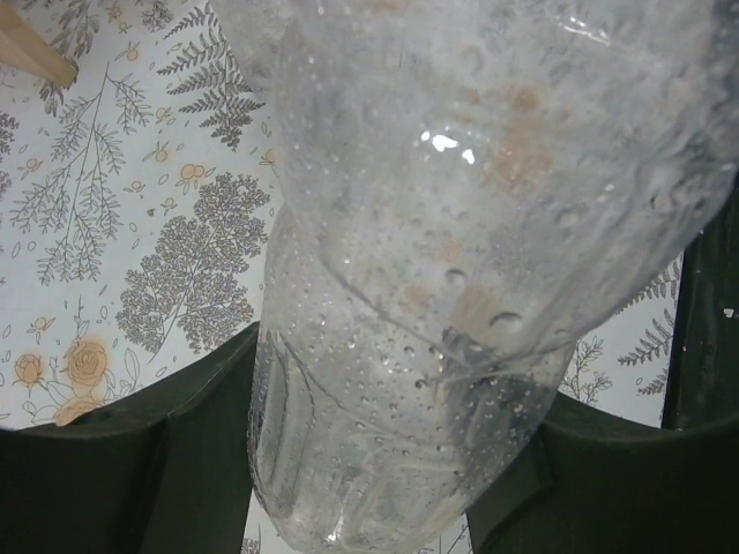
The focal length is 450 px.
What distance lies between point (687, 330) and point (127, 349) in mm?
347

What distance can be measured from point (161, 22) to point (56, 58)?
7.8 centimetres

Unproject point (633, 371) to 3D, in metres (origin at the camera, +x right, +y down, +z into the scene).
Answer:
(0.160, 0.053, 0.264)

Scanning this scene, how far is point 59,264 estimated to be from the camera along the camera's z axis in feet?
0.996

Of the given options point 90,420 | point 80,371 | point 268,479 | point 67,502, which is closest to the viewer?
point 67,502

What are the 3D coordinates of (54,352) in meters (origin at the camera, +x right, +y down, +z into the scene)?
(-0.199, 0.046, 0.291)

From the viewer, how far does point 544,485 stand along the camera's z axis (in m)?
0.072

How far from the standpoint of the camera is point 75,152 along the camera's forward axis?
320mm

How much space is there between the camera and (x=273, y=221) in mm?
298

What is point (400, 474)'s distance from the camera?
0.272ft

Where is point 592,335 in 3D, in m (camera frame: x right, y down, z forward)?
(0.139, 0.032, 0.270)

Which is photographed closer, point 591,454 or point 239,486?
point 591,454

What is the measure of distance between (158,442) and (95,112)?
1.103 ft

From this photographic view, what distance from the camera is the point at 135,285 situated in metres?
0.296

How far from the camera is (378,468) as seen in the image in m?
0.083

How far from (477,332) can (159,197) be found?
0.286m

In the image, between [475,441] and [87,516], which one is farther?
[475,441]

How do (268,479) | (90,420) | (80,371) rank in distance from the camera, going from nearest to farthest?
1. (90,420)
2. (268,479)
3. (80,371)

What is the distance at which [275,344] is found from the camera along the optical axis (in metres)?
0.088

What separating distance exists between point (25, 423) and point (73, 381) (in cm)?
3.8

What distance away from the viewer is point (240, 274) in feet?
0.961

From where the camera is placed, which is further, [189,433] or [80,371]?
[80,371]
